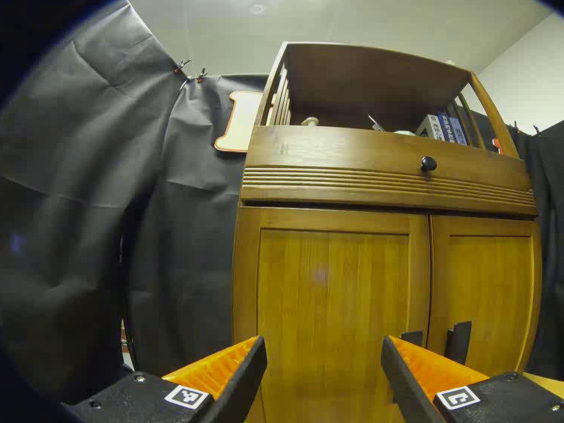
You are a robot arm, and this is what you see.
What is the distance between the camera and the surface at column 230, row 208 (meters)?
0.767 meters
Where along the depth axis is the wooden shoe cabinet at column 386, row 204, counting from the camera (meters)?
0.305 meters
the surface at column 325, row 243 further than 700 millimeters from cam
nope
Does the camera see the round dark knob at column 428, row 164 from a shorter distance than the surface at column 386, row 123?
yep
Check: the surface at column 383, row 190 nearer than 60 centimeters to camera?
yep
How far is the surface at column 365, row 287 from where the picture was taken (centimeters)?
27.9 centimeters
